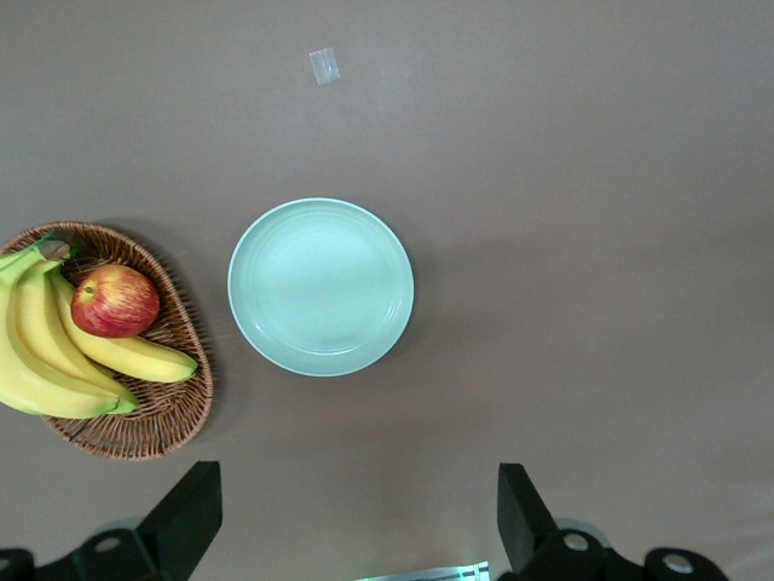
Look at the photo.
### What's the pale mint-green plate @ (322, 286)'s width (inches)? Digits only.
8

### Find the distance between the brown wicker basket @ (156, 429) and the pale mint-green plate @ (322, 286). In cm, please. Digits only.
26

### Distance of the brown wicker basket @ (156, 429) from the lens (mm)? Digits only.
543

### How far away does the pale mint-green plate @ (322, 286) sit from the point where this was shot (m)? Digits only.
0.52

